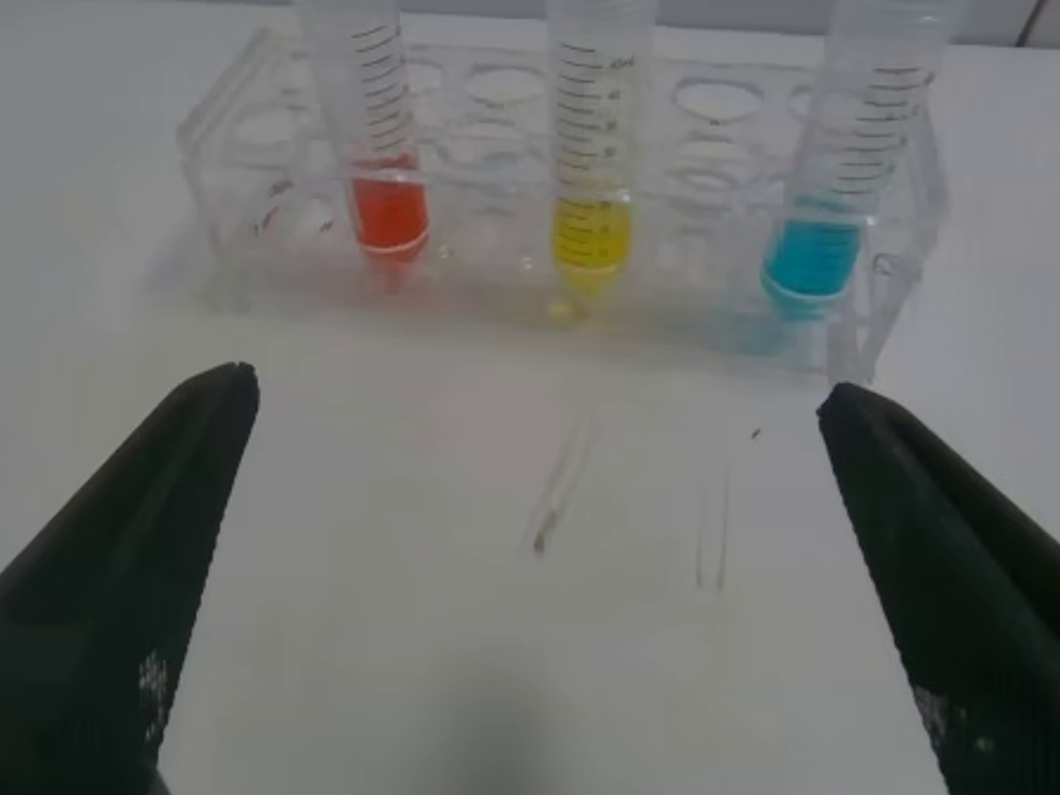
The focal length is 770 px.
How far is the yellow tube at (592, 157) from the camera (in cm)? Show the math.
Actual size ≈ 2.5 cm
Endpoints: (554, 157), (637, 157)
Size in pixels = 637 - 554 = 83 px
Distance from the camera = focal length · actual size / size in pixels = 770 · 2.5 / 83 = 23.2 cm
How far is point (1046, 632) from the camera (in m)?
0.076
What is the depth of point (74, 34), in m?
0.470
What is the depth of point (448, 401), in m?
0.273
